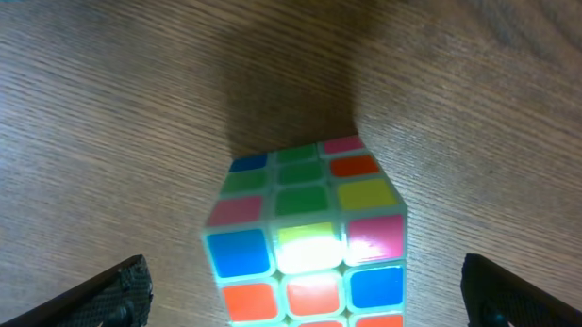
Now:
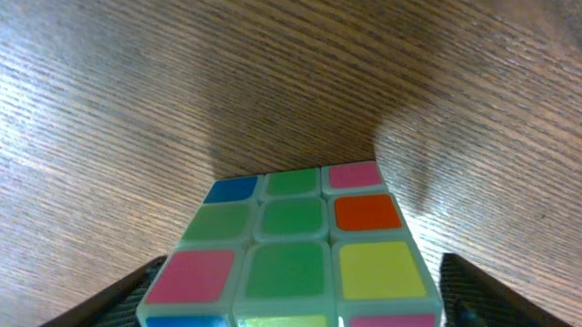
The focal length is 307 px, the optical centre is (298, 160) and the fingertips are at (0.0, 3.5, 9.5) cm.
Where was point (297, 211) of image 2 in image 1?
[303, 169]
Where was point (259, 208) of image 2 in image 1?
[274, 171]
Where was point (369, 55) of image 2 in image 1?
[348, 53]
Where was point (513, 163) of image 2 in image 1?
[463, 130]
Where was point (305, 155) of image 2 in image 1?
[303, 134]
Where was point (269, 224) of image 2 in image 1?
[284, 179]
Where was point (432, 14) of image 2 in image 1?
[391, 21]
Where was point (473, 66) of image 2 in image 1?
[424, 57]
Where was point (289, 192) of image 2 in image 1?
[294, 160]
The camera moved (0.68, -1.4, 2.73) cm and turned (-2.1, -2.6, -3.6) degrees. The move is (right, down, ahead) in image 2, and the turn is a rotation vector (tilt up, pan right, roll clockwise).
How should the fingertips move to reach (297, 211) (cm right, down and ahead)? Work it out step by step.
In image 1: (303, 169)
Lens distortion: small
With the camera's turn undone = (303, 169) rotated by (2.1, 2.6, 3.6) degrees = (317, 158)
Disparity in y = 158 - 211 = -53 px
Pixels from centre = 158 - 160 = -2 px
Depth = (focal length × move down - pixels from centre × move ahead) / disparity = (307 × (-1.4) - (-2) × 2.73) / (-53) = (-429.8 - (-5.46)) / (-53) = -424.34 / (-53) = 8.0 cm
Right of the camera = (x - centre x) × depth / focal length = (297 - 298) × 8.0 / 307 = 0.0 cm
Down from the camera = (y - centre y) × depth / focal length = (211 - 160) × 8.0 / 307 = 1.3 cm
Offset = (right, down, depth) - fingertips = (0.0, 1.3, 8.0) - (0.0, 3.5, 9.5) = (0.0, -2.2, -1.5) cm
Would closing now pinch that exact spot? no
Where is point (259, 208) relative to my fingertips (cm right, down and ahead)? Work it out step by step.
In image 1: (274, 171)
Lens distortion: small
With the camera's turn undone = (274, 171) rotated by (2.1, 2.6, 3.6) degrees = (288, 159)
Disparity in y = 159 - 208 = -49 px
Pixels from centre = 159 - 160 = -1 px
Depth = (focal length × move down - pixels from centre × move ahead) / disparity = (307 × (-1.4) - (-1) × 2.73) / (-49) = (-429.8 - (-2.73)) / (-49) = -427.07 / (-49) = 8.7 cm
Right of the camera = (x - centre x) × depth / focal length = (259 - 298) × 8.7 / 307 = -1.1 cm
Down from the camera = (y - centre y) × depth / focal length = (208 - 160) × 8.7 / 307 = 1.4 cm
Offset = (right, down, depth) - fingertips = (-1.1, 1.4, 8.7) - (0.0, 3.5, 9.5) = (-1.1, -2.1, -0.8) cm
Would closing now pinch that exact spot? no
